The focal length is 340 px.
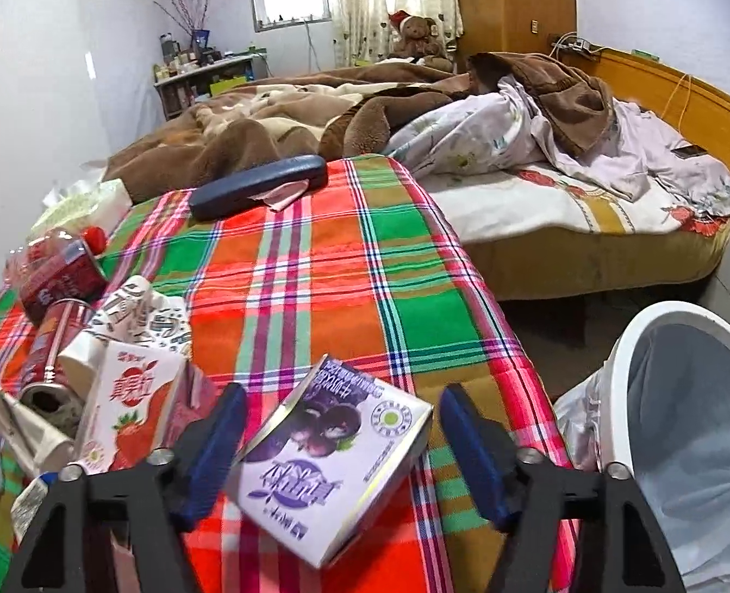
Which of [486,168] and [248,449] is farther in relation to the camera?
[486,168]

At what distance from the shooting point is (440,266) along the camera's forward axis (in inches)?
8.83

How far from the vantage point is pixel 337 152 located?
0.472 m

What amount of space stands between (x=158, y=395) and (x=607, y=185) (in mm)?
844

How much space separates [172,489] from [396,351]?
0.131m

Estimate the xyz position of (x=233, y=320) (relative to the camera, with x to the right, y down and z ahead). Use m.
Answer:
(-0.082, 0.015, 0.196)

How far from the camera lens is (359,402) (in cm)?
11.4

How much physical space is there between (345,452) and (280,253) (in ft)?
0.584

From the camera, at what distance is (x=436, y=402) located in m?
0.151

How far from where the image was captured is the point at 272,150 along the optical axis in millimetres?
466

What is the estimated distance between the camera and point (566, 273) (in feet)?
1.750

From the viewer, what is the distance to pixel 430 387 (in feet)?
0.515

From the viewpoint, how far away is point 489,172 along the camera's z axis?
1.958ft

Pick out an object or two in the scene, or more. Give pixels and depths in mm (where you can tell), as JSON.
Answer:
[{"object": "strawberry carton", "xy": [130, 402], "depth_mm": 109}, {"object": "purple blueberry drink carton", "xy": [331, 456], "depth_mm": 100}, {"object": "dark case", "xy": [256, 184], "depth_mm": 295}, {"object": "liner", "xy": [696, 434]}, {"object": "plaid cloth", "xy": [348, 282], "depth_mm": 218}]

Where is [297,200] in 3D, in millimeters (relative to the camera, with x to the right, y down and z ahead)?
(-64, -93, 308)

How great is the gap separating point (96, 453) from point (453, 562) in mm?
154

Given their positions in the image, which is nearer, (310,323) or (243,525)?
(243,525)
